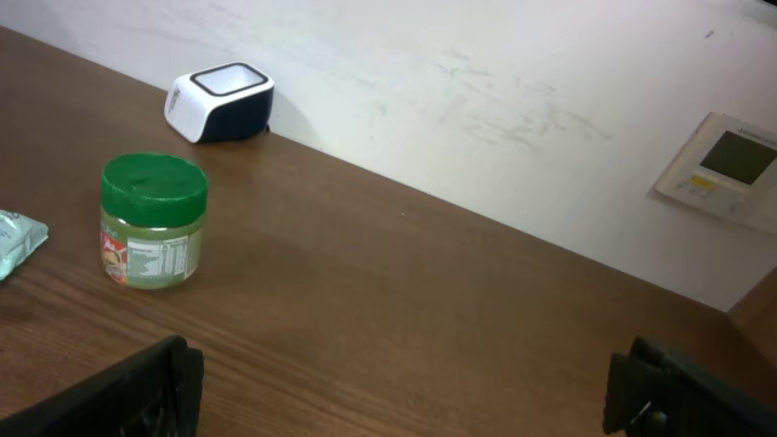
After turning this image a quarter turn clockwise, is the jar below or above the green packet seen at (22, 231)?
below
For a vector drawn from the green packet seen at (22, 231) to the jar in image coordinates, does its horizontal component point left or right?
right
